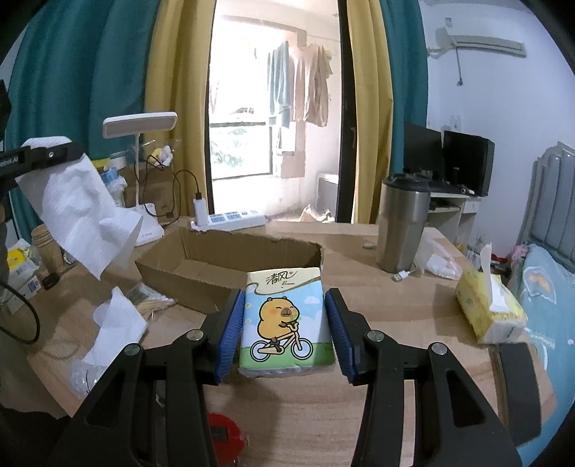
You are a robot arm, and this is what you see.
Where in the image can you see a tissue pack? [284, 320]
how much further back is the surface at [102, 151] compared to the tabletop @ [395, 317]
Answer in inches. Tell me briefly. The range offset of the surface at [102, 151] beyond the tabletop @ [395, 317] is 10.7 inches.
